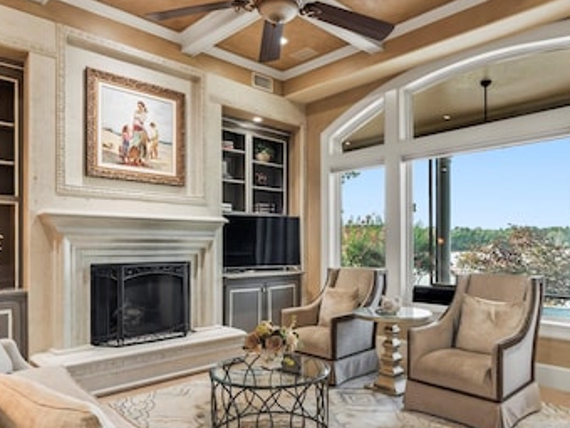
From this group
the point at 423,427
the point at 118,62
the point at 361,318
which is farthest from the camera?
the point at 118,62

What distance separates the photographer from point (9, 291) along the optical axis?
3.93m

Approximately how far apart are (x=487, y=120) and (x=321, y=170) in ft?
6.86

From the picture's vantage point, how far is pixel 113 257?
4.46 metres

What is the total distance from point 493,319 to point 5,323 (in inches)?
154

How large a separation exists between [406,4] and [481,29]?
0.72 m

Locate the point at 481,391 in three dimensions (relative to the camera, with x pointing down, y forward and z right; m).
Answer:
(1.17, 2.99, 1.30)

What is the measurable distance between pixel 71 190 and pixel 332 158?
316cm

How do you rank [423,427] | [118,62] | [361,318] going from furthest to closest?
[118,62], [361,318], [423,427]

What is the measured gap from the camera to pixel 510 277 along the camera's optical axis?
11.7 ft

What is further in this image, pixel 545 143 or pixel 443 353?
pixel 545 143

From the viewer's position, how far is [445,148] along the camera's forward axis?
4.88 meters

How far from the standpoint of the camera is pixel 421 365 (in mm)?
3355

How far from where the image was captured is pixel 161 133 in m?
5.04

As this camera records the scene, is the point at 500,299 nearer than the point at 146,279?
Yes

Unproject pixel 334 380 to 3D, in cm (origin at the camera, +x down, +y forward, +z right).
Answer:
(146, 402, 44)

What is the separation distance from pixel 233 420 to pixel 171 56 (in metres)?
3.72

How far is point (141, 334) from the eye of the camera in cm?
454

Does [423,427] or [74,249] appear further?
[74,249]

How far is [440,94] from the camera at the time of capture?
5.45 metres

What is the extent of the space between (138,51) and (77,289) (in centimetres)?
240

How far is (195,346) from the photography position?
456cm

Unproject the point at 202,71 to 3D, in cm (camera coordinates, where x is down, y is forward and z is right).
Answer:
(-157, 532, -91)
